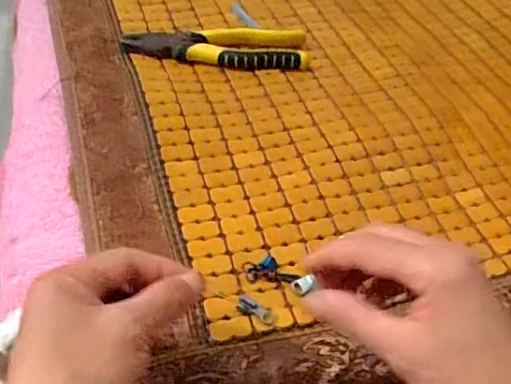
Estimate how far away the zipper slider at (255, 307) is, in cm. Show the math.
Edges: (238, 299), (273, 322)
Physical size parallel to the image plane ≈ 2.8 cm
Apparent size = √((273 − 238)² + (322 − 299)²) = 42 px
Focal length ≈ 530 px
Depth = focal length × physical size ÷ apparent size = 530 × 2.8 ÷ 42 = 35.3 cm
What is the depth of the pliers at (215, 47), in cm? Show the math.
Edges: (122, 50), (302, 50)
Physical size parallel to the image plane ≈ 18.8 cm
Apparent size = 302 − 122 = 180 px
Depth = focal length × physical size ÷ apparent size = 530 × 18.8 ÷ 180 = 55.4 cm
